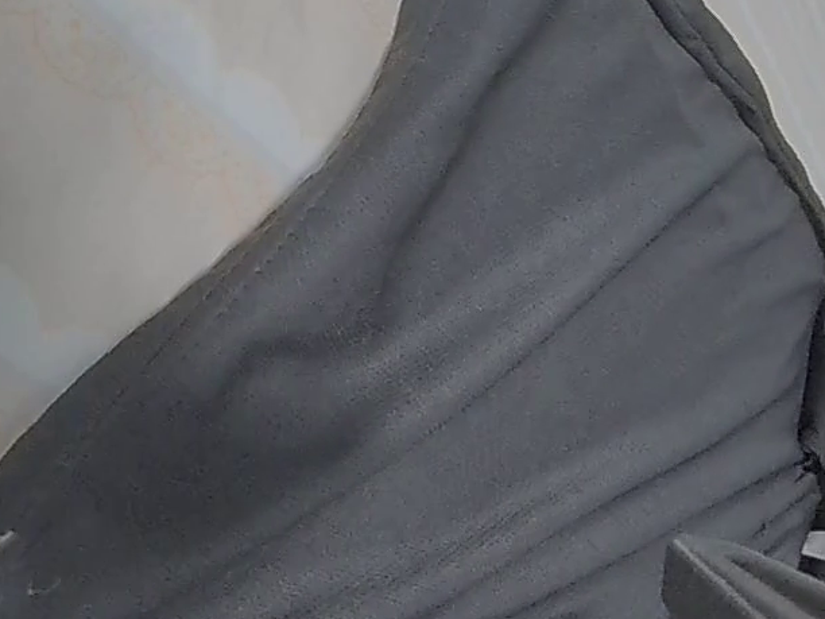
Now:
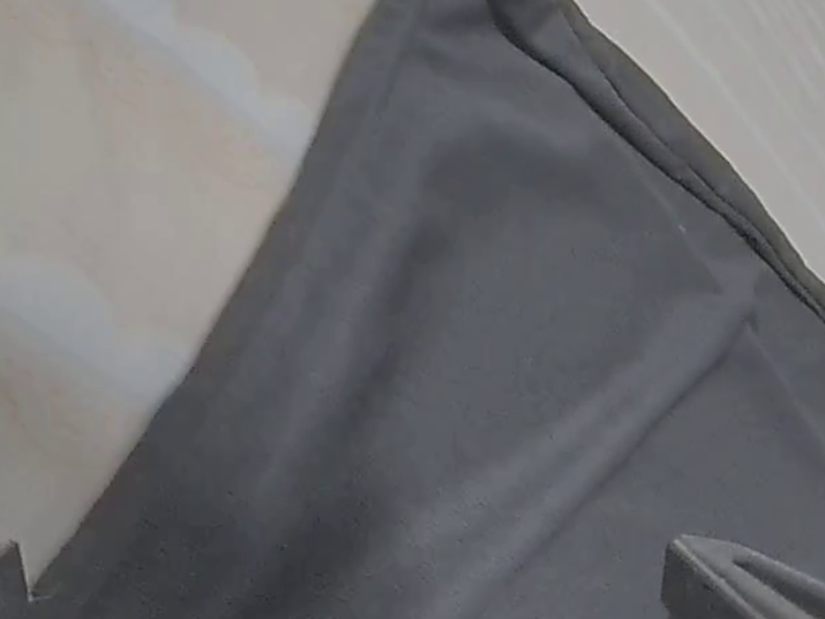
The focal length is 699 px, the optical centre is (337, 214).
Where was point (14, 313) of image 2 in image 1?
[228, 113]
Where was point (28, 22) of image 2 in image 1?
out of view
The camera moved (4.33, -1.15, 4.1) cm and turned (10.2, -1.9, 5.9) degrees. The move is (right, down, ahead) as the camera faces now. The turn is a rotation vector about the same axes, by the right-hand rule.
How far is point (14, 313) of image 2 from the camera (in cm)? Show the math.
Match in image 1: (228, 113)
Lens distortion: too large to triangulate
Depth ≈ 13.3 cm
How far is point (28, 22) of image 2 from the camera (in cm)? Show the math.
Match in image 1: out of view, so can't triangulate
Depth ≈ 15.3 cm
